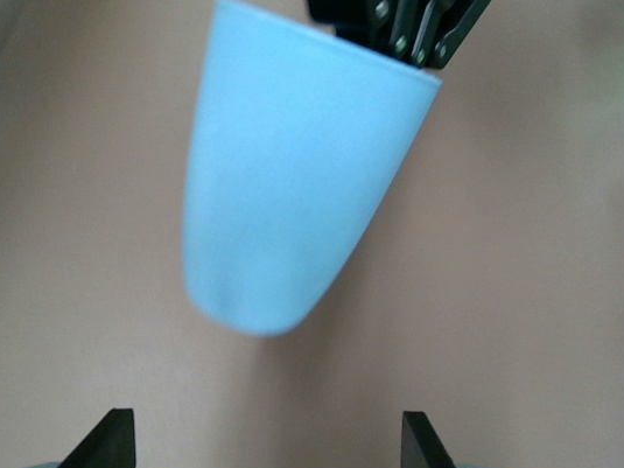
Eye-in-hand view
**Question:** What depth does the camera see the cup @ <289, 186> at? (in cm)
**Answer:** 18.9 cm

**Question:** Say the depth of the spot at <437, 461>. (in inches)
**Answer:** 4.6 in

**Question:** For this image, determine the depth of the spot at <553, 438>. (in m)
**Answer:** 0.436 m

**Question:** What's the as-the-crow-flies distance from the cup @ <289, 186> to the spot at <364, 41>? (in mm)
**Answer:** 89 mm

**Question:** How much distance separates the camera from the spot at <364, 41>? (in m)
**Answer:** 0.224 m

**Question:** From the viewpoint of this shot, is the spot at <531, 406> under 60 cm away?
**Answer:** Yes

